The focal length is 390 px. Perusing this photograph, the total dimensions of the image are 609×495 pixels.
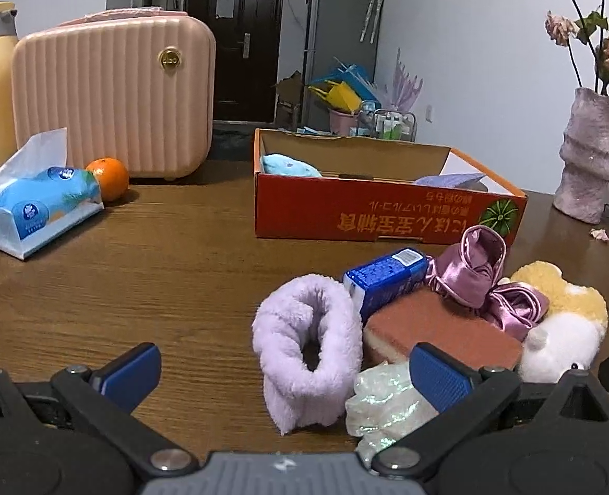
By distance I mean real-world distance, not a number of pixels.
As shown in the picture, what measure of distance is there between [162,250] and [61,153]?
0.190 metres

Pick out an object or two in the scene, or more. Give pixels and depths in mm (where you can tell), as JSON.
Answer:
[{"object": "lilac towel roll", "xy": [307, 343]}, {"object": "pearly pouch", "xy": [386, 410], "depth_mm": 172}, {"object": "orange box", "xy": [372, 210], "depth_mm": 413}]

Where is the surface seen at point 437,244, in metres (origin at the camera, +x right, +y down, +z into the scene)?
(0.157, -0.004, 0.445)

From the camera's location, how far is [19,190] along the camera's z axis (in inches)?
12.90

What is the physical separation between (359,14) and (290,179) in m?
2.938

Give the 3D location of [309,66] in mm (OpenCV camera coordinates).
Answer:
(49, -1441, 2874)

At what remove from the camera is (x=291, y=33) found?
430.8cm

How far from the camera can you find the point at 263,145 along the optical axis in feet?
1.941

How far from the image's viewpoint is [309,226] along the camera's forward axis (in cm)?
41.5

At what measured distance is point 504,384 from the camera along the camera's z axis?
0.285ft

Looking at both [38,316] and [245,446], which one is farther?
[38,316]

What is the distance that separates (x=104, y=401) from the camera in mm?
76

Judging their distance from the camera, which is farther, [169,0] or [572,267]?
[169,0]

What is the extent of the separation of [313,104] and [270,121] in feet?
6.541

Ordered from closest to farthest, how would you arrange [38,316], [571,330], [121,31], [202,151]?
[571,330]
[38,316]
[121,31]
[202,151]

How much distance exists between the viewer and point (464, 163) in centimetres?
58.2

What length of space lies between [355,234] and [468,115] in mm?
1366

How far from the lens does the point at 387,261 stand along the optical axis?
0.286 meters
